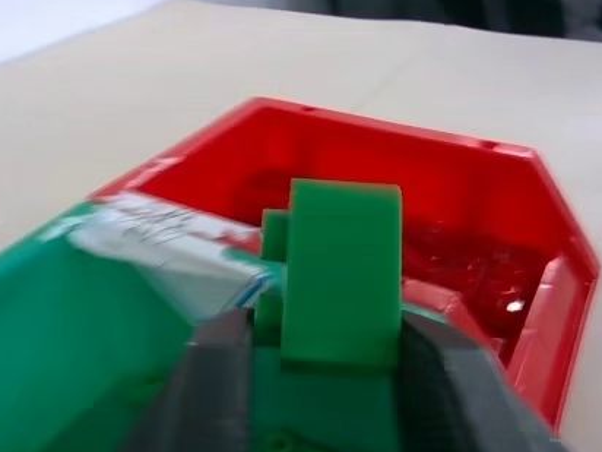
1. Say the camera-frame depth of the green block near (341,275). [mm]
94mm or so.
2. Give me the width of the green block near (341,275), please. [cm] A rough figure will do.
Something like 2cm.
